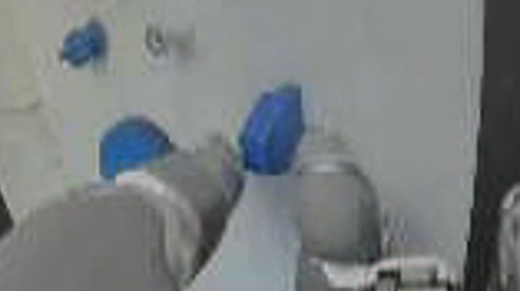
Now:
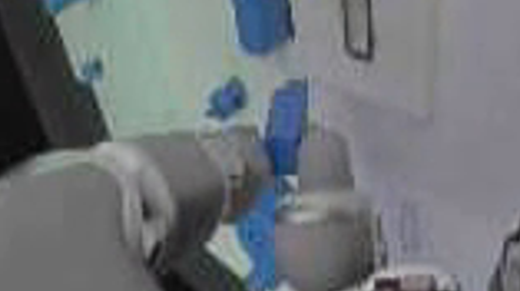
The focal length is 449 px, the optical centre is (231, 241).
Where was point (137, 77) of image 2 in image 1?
[4, 67]
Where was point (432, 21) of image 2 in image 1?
out of view
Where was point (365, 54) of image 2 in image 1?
out of view
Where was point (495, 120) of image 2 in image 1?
out of view
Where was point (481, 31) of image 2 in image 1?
out of view
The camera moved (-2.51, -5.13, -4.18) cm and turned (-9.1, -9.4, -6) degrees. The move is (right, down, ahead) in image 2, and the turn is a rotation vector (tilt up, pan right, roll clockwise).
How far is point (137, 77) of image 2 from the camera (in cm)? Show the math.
Same point in image 1: (4, 67)
Lens distortion: too large to triangulate
Depth ≈ 29.9 cm
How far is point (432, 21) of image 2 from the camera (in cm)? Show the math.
Same point in image 1: out of view, so can't triangulate
Depth ≈ 12.1 cm
